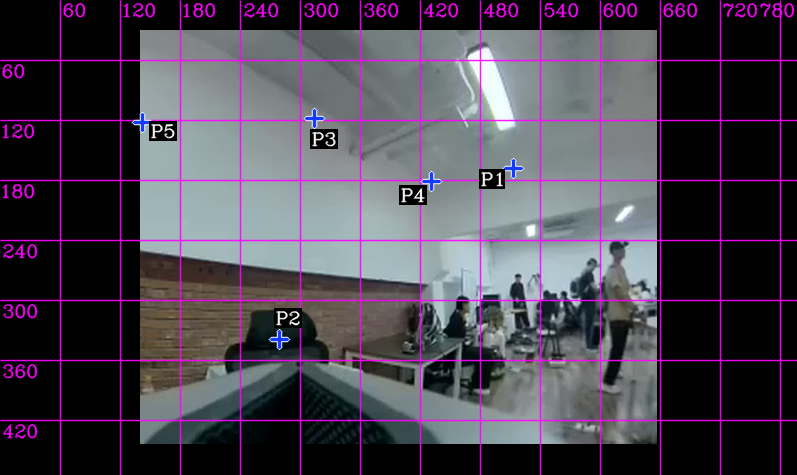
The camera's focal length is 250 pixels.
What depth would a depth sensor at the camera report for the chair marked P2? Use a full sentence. The depth of the chair marked P2 is 0.99 m.
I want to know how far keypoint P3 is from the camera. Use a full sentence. The distance from the camera to keypoint P3 comes out to 2.18 m.
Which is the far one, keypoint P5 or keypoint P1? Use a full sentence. From the camera's viewpoint, the farther of keypoint P5 and keypoint P1 is keypoint P1.
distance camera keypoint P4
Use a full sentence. In this image, the depth of keypoint P4 is roughly 4.08 m.
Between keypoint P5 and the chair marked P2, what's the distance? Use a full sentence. Keypoint P5 and the chair marked P2 sit about 1.43 m from each other.
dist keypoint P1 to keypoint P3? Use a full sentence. The real-world distance between keypoint P1 and keypoint P3 is approximately 2.70 m.
